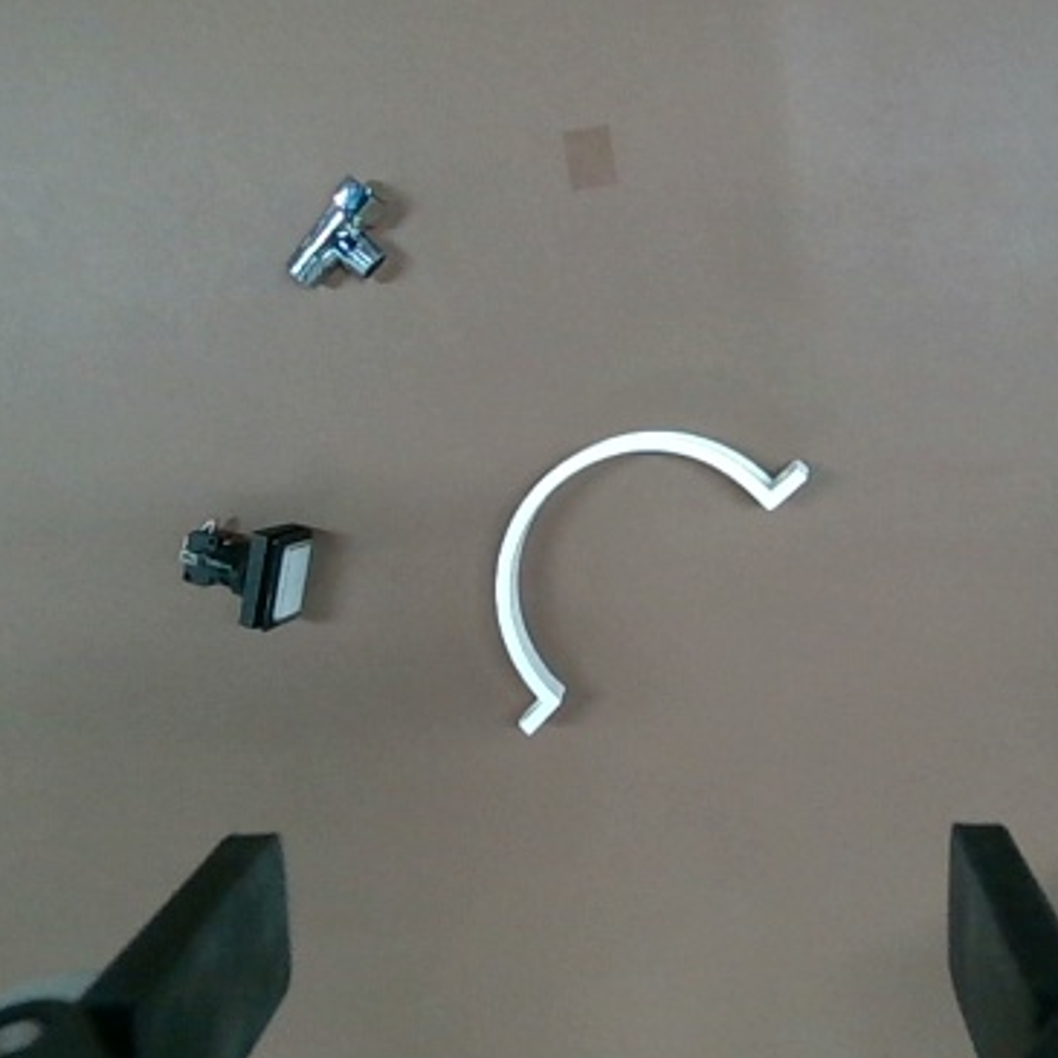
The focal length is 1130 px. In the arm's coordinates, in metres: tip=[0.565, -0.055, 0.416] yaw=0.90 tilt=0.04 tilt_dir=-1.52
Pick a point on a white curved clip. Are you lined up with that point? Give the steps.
White curved clip: at (662, 442)
Where the gripper would land: (699, 456)
Offset right in the image ~ -0.018 m
Offset up in the image ~ 0.007 m
Image right, in the arm's axes = (cos(yaw), sin(yaw)) = (cos(0.90), sin(0.90)) = (0.622, 0.783)
Image up, in the arm's axes = (-sin(yaw), cos(yaw)) = (-0.783, 0.622)
Move = offset right * image right + offset up * image up = -0.018 * (0.622, 0.783) + 0.007 * (-0.783, 0.622) = (-0.017, -0.010) m
Target = tip + move = (0.565, -0.055) + (-0.017, -0.010) = (0.548, -0.065) m
Distance to move = sqrt((-0.017)**2 + (-0.010)**2) = 0.01972 m
Lined up (within 0.02 m)? 0.01972 < 0.02, so yes
